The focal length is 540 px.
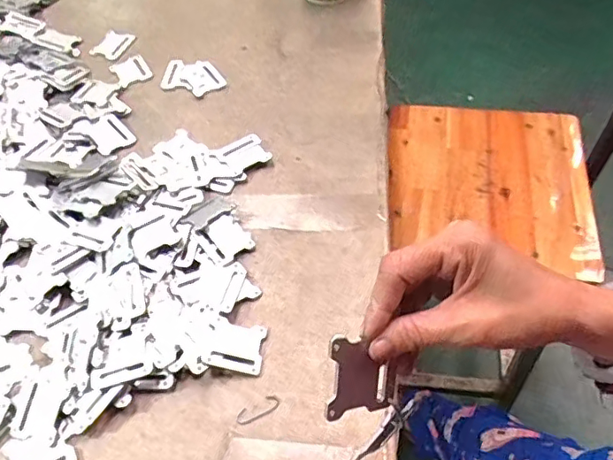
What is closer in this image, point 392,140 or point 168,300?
point 168,300

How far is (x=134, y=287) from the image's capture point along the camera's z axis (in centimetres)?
48.7

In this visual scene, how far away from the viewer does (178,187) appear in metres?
0.574

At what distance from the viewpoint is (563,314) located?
0.895ft

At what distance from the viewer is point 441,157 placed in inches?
30.72

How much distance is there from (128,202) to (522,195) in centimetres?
52.1

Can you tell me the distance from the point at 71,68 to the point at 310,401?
516 millimetres

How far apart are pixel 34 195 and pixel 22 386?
202 millimetres

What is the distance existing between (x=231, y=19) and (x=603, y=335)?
2.029ft

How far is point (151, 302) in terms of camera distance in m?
0.491

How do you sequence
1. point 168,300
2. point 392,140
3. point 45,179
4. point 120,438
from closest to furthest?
point 120,438
point 168,300
point 45,179
point 392,140

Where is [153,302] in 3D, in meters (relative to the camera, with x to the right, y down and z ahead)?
(-0.138, 0.066, 0.490)

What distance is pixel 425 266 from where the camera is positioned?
0.903ft

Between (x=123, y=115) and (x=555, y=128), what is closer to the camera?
(x=123, y=115)

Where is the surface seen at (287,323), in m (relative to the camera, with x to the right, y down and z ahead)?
(-0.017, 0.085, 0.491)

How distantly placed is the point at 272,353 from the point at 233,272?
0.291 ft

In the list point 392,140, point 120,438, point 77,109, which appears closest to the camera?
point 120,438

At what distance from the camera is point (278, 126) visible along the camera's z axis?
0.621m

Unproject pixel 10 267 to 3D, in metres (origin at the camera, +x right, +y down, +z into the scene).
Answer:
(-0.285, 0.036, 0.531)

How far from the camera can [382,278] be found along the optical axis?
0.278 m

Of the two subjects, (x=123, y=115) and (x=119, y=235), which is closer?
(x=119, y=235)

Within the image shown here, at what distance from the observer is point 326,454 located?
0.419 m

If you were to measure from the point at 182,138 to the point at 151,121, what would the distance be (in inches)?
2.04
